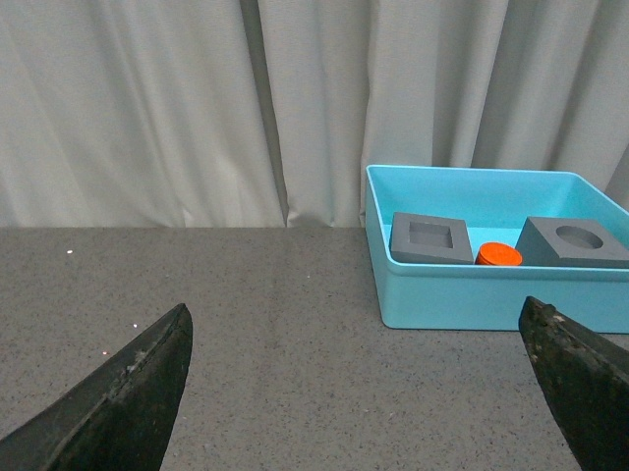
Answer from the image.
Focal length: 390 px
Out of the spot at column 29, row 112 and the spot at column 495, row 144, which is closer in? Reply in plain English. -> In the depth comparison of the spot at column 29, row 112 and the spot at column 495, row 144, the closer one is the spot at column 29, row 112.
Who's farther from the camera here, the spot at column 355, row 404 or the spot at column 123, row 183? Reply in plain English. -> Seen from the camera, of the spot at column 355, row 404 and the spot at column 123, row 183 the further one is the spot at column 123, row 183.
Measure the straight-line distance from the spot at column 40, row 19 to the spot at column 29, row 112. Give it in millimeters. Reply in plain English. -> The distance from the spot at column 40, row 19 to the spot at column 29, row 112 is 121 mm.
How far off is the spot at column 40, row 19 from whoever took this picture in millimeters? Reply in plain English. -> Seen from the camera, the spot at column 40, row 19 lies at a depth of 449 mm.
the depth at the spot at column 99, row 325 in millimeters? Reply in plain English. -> In this image, the depth of the spot at column 99, row 325 is roughly 446 mm.
